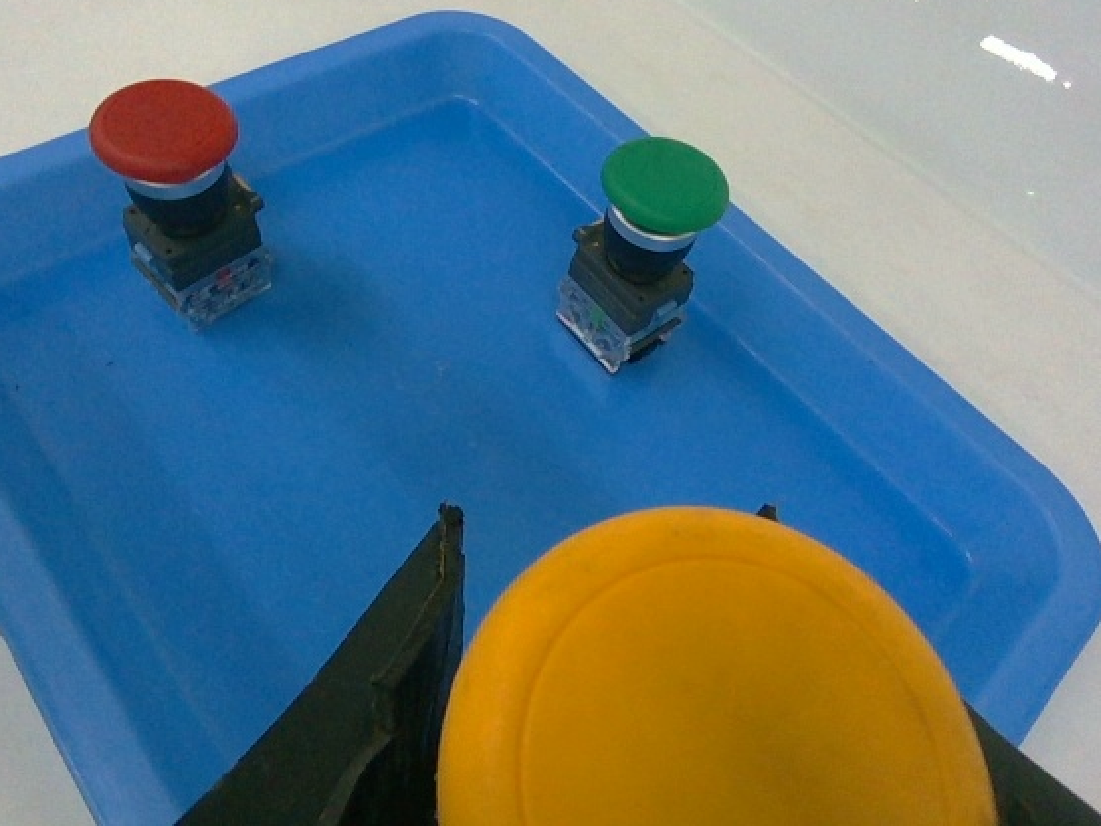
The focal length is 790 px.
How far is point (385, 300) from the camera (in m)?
0.29
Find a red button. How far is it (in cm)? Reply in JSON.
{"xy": [161, 131], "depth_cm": 21.7}
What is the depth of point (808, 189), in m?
0.37
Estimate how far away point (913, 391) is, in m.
0.26
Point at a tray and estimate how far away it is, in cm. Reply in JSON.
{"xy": [179, 508], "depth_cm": 23.3}
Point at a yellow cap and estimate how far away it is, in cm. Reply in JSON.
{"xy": [688, 666], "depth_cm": 6.2}
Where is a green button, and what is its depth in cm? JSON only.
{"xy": [666, 187], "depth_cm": 23.2}
